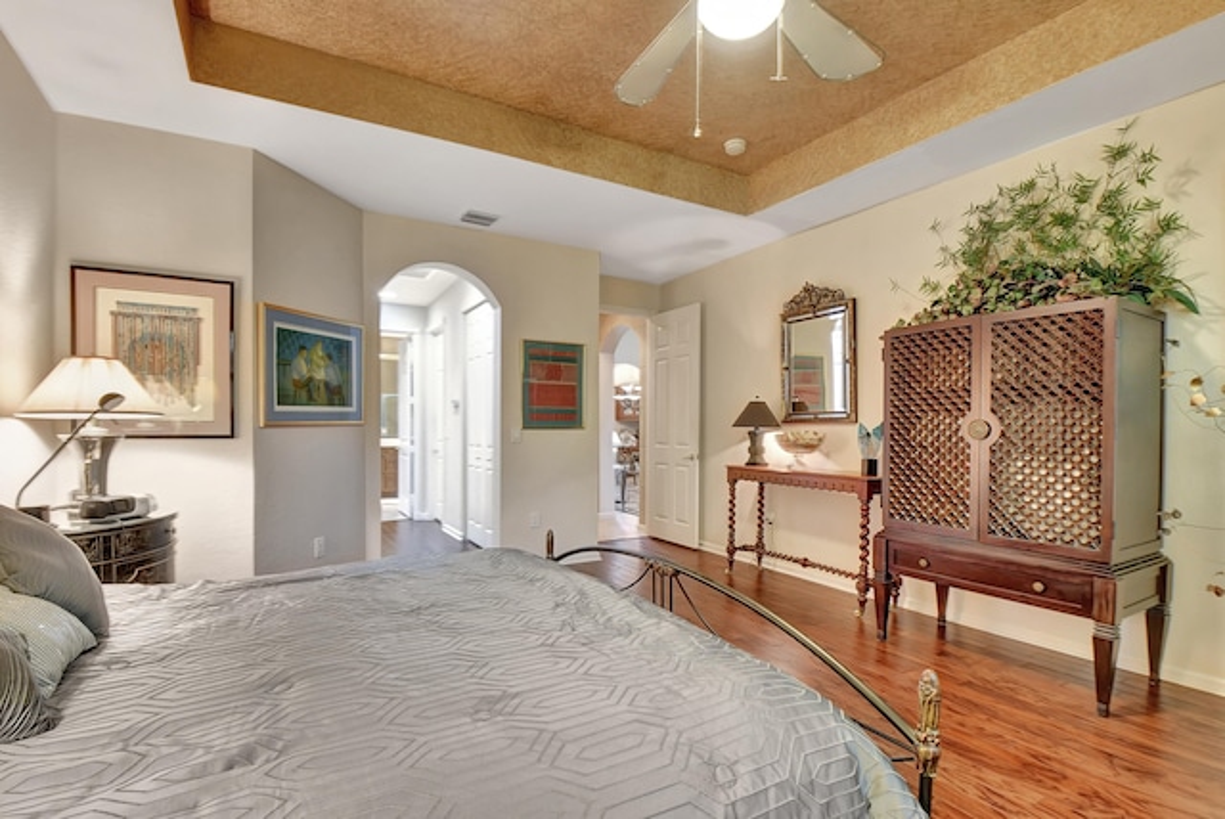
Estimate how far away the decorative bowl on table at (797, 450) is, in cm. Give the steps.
Opposite edges: (774, 437), (824, 437)
True size ≈ 37.5 cm
Size in pixels = 824 − 774 = 50 px
Focal length ≈ 580 px
Depth = focal length × true size ÷ size in pixels = 580 × 37.5 ÷ 50 = 435.0 cm
